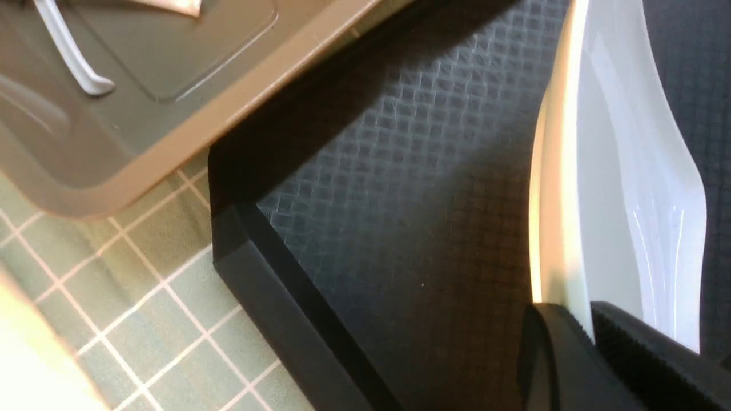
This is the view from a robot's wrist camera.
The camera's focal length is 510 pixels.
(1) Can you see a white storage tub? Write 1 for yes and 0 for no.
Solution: 0
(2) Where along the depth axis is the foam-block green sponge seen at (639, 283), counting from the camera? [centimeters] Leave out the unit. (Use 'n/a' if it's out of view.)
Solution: n/a
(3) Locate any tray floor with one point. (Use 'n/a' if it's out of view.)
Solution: (400, 200)
